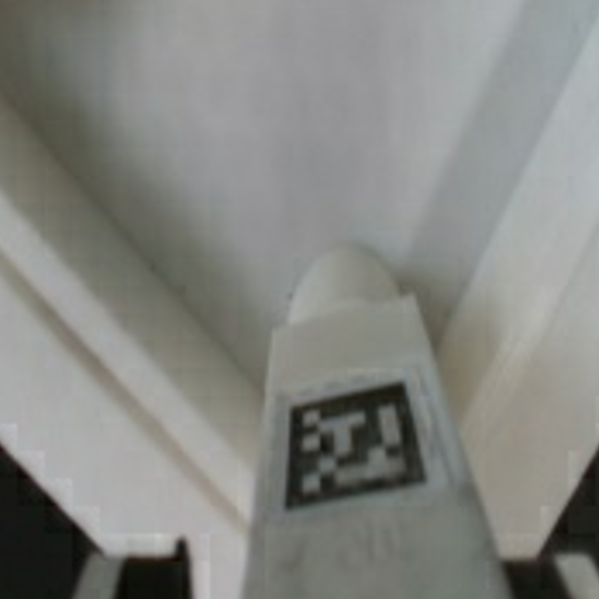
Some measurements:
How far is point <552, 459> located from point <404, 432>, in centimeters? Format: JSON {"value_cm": 5.9}
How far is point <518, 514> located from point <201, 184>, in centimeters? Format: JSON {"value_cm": 8.6}
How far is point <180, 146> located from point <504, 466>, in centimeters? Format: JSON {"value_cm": 8.6}
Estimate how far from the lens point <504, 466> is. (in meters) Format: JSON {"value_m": 0.120}
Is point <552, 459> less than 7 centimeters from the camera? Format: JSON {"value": false}
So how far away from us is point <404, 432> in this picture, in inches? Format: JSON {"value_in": 3.0}
